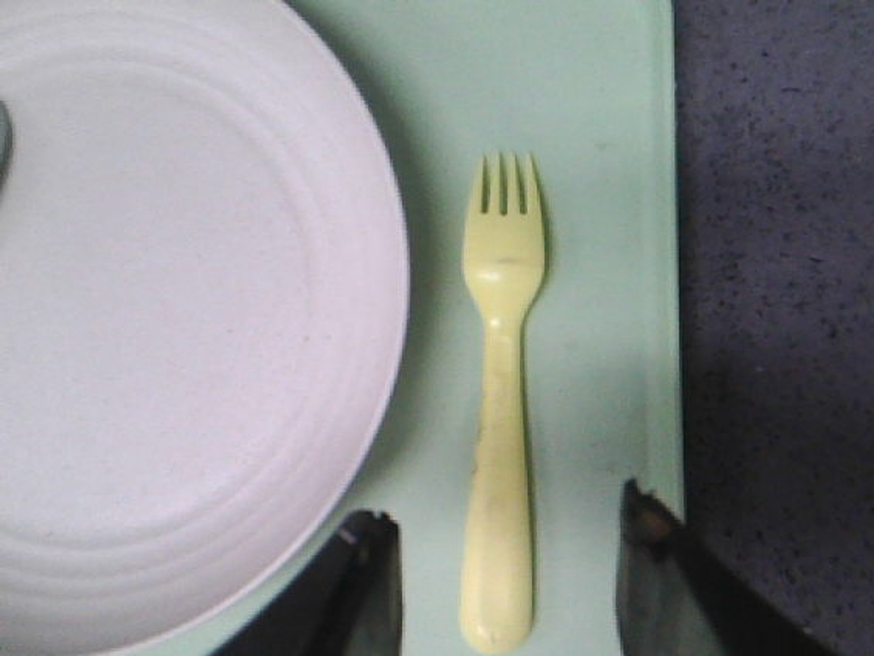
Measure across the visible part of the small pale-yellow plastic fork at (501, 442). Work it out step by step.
Physical span ≈ 15.6 cm
Opposite edges: (500, 652), (504, 158)
Span in the image = sqrt((504 - 500)^2 + (652 - 158)^2) = 494 px
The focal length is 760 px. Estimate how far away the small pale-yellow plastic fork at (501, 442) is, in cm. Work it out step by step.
Depth = focal length * physical span / span in the image = 760 * 15.6 / 494 = 24.0 cm
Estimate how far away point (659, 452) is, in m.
0.23
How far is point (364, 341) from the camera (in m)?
0.24
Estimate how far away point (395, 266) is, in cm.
22.5
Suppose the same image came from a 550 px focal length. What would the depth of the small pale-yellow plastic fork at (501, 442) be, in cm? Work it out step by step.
Depth = focal length * physical span / span in the image = 550 * 15.6 / 494 = 17.4 cm
